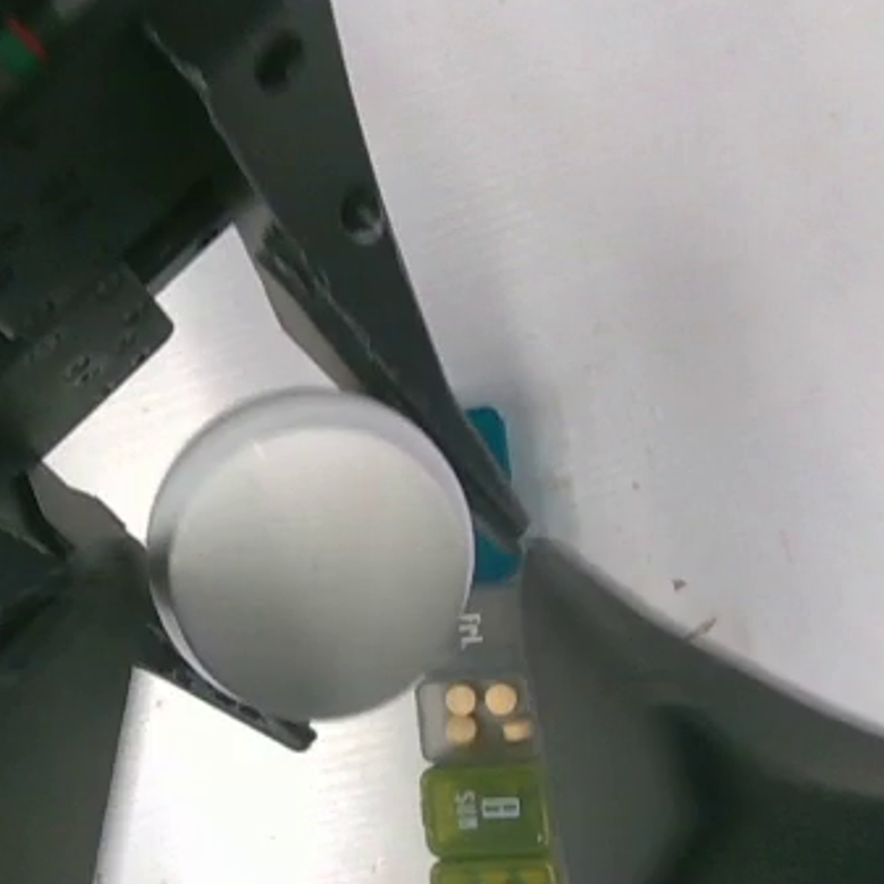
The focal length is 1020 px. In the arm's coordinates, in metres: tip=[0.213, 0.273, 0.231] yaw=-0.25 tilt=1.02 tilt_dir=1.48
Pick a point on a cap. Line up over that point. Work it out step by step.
Cap: at (308, 554)
Going straight down, the gripper lands at: (332, 555)
Gap right in the image: about 0.002 m
Gap up in the image: about 0.000 m
Image right, in the arm's axes = (cos(yaw), sin(yaw)) = (cos(-0.25), sin(-0.25)) = (0.969, -0.247)
Image up, in the arm's axes = (-sin(yaw), cos(yaw)) = (0.247, 0.969)
Move = gap right * image right + gap up * image up = 0.002 * (0.969, -0.247) + 0.000 * (0.247, 0.969) = (0.002, 0.000) m
New position = tip + move = (0.213, 0.273) + (0.002, 0.000) = (0.215, 0.273) m
Distance to move = sqrt(0.002^2 + 0.000^2) = 0.002 m
Lined up to begin with (within 0.02 m)? 0.002 < 0.02, so yes
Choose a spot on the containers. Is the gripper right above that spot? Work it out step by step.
Containers: at (494, 835)
Going straight down, the gripper lands at: (332, 555)
Gap right in the image: about 0.003 m
Gap up in the image: about -0.088 m
Image right, in the arm's axes = (cos(yaw), sin(yaw)) = (cos(-0.25), sin(-0.25)) = (0.969, -0.247)
Image up, in the arm's axes = (-sin(yaw), cos(yaw)) = (0.247, 0.969)
Move = gap right * image right + gap up * image up = 0.003 * (0.969, -0.247) + (-0.088) * (0.247, 0.969) = (-0.019, -0.086) m
New position = tip + move = (0.213, 0.273) + (-0.019, -0.086) = (0.194, 0.187) m
Distance to move = sqrt((-0.019)^2 + (-0.086)^2) = 0.088 m
Lined up (within 0.02 m)? 0.088 >= 0.02, so no
